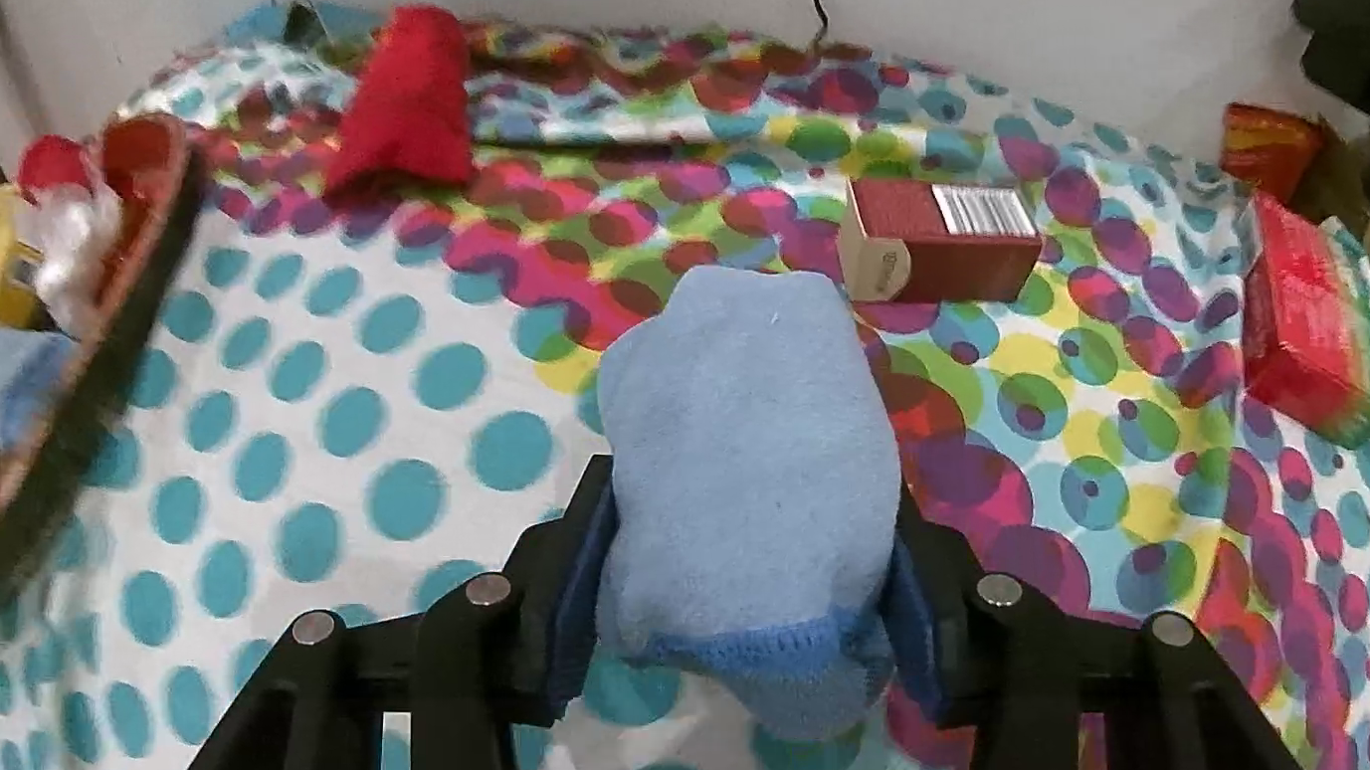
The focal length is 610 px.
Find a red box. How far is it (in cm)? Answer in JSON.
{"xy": [912, 240], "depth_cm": 17.4}
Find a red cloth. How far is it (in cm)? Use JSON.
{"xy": [404, 123], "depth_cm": 19.9}
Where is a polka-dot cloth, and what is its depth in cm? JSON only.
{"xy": [359, 397], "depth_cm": 16.1}
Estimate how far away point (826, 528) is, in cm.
8.5
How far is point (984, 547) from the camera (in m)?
0.143
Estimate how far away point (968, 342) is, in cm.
18.6
